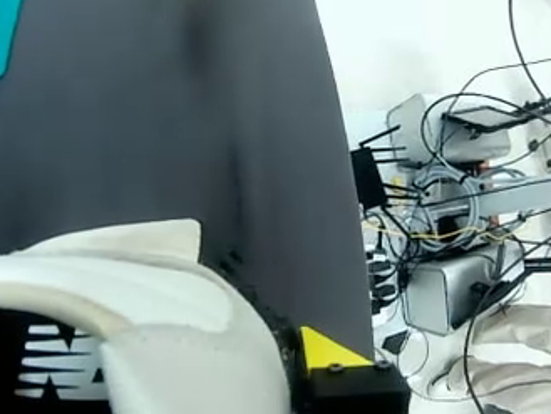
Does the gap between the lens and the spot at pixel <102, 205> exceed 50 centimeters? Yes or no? no
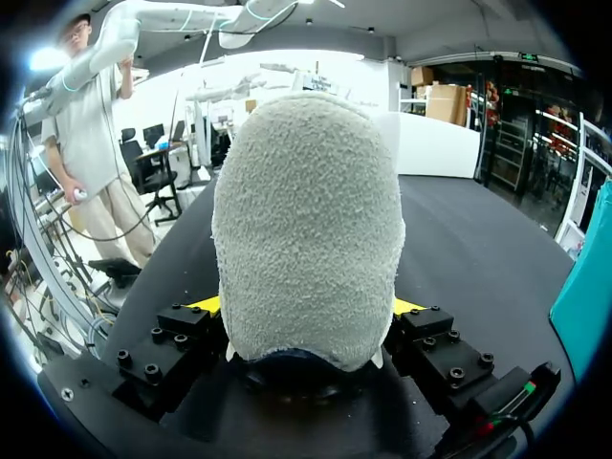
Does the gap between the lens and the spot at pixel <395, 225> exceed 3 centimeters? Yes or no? yes
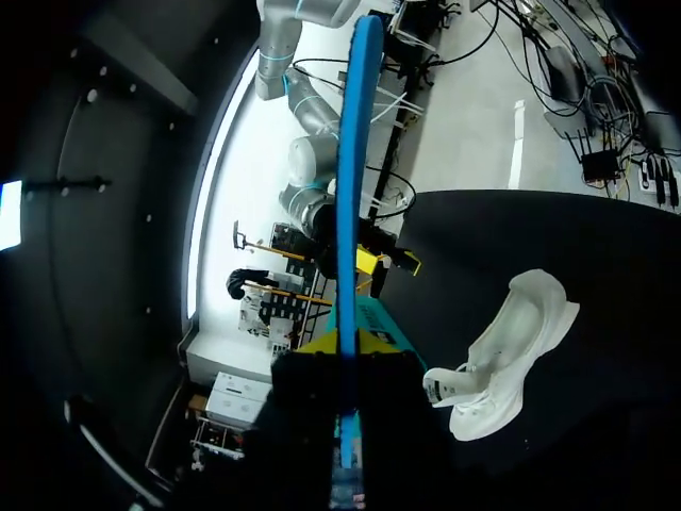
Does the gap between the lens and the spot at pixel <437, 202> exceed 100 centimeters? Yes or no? no
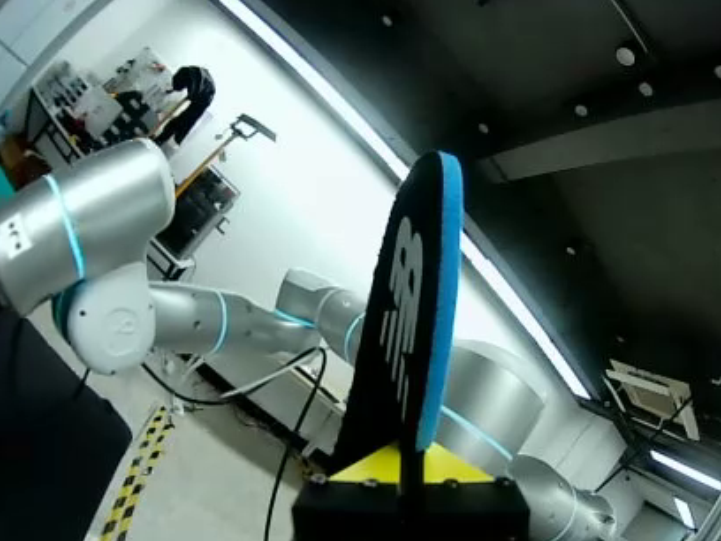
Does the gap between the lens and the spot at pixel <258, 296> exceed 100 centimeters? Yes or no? yes
